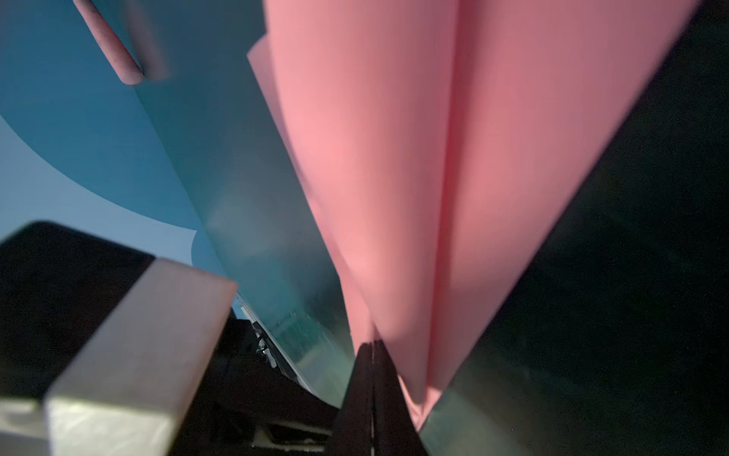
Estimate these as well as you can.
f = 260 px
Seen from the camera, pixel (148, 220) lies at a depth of 59.0 centimeters.
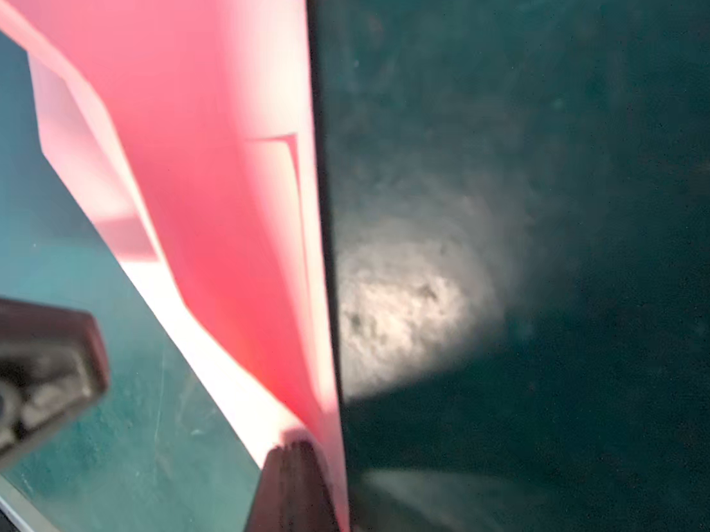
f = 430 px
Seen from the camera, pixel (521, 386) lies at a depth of 7.2 centimeters.
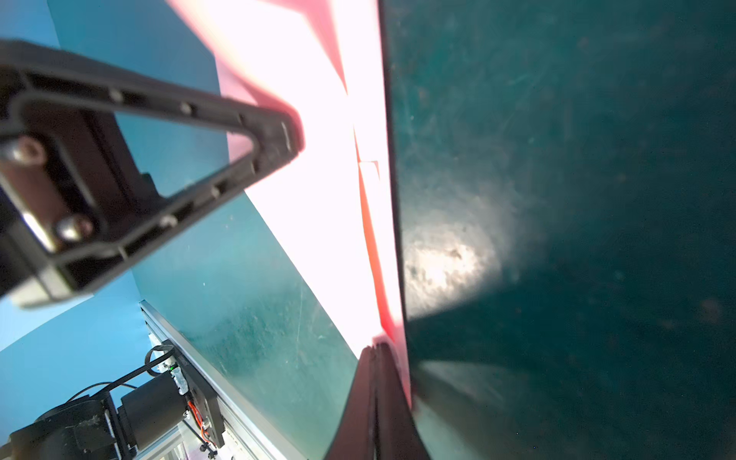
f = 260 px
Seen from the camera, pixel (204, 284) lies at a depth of 22.6 centimeters.
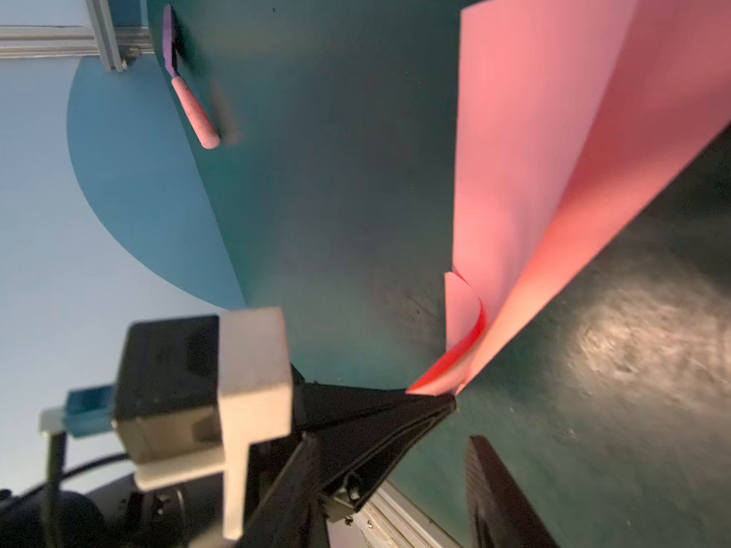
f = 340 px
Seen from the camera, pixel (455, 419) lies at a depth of 21.4 centimeters.
